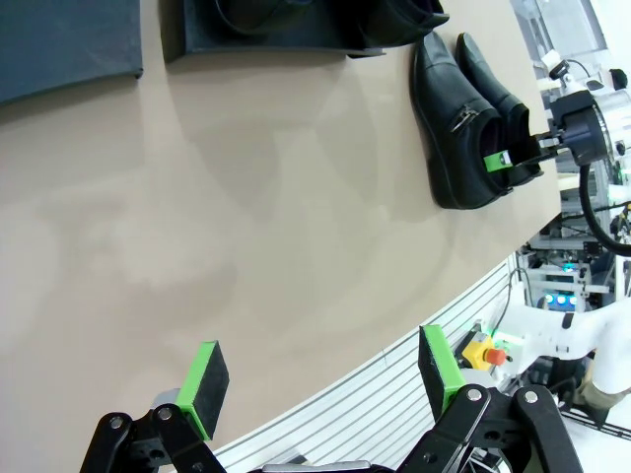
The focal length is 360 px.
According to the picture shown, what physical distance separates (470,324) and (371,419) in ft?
1.10

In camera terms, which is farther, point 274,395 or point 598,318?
point 598,318

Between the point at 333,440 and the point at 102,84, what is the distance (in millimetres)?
624

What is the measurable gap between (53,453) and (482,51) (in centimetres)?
87.4

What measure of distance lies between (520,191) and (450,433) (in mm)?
697

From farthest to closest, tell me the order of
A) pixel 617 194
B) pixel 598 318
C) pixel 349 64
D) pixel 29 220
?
pixel 617 194 > pixel 598 318 > pixel 349 64 > pixel 29 220

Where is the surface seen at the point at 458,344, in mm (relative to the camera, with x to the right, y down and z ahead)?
(324, 233, 752)

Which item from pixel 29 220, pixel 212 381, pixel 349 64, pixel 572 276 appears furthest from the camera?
pixel 572 276

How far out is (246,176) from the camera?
1.092 feet

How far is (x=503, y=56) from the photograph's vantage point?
0.62 meters

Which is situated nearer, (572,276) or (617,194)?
(617,194)

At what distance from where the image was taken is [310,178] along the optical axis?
37.2 cm

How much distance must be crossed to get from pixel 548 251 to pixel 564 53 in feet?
6.43

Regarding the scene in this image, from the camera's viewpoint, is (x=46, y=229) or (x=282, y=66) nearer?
(x=46, y=229)

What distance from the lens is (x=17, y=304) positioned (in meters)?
0.22

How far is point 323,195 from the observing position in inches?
15.05

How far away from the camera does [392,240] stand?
1.446 ft

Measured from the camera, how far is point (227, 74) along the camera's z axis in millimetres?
316

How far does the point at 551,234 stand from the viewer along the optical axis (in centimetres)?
229.5

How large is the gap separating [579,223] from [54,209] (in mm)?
2780

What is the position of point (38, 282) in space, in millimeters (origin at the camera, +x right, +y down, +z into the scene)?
(-228, 33, 229)

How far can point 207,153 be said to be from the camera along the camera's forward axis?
0.31m

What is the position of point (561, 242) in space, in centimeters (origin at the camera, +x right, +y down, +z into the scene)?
(172.8, 0.5, 212.4)
